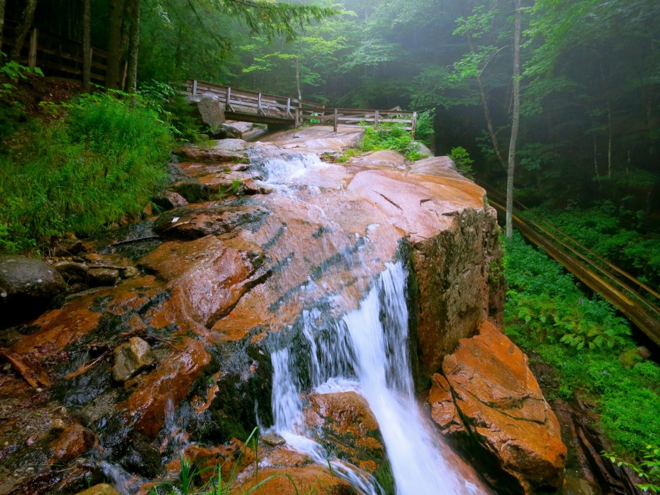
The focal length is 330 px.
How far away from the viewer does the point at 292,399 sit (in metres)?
3.08

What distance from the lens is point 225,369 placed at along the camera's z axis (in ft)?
8.82

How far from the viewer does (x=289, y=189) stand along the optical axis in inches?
262

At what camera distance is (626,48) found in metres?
14.4

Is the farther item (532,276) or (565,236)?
(565,236)

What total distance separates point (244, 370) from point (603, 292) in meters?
11.9

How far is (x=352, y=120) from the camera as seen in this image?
16828 mm

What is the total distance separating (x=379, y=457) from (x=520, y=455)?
2162 millimetres

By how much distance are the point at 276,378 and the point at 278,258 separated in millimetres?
1646

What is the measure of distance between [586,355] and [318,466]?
28.1 ft

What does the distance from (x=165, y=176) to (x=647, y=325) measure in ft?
40.1

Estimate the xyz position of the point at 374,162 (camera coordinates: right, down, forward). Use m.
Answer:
(1.39, -2.63, 10.12)

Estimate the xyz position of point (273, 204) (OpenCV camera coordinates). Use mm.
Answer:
(-978, -743, 5660)

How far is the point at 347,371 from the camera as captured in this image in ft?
12.1

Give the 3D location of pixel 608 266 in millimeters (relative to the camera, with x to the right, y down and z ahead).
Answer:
(9656, 660, 11336)

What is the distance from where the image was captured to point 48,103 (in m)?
6.09

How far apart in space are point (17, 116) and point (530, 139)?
905 inches

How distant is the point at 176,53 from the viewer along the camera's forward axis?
1248cm

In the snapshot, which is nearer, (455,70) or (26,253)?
(26,253)

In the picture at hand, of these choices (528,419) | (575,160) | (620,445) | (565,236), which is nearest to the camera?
(528,419)

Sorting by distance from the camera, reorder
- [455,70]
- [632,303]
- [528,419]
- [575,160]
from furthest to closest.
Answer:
[455,70] → [575,160] → [632,303] → [528,419]

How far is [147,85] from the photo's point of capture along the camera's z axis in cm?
958

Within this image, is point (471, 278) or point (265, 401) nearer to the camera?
point (265, 401)
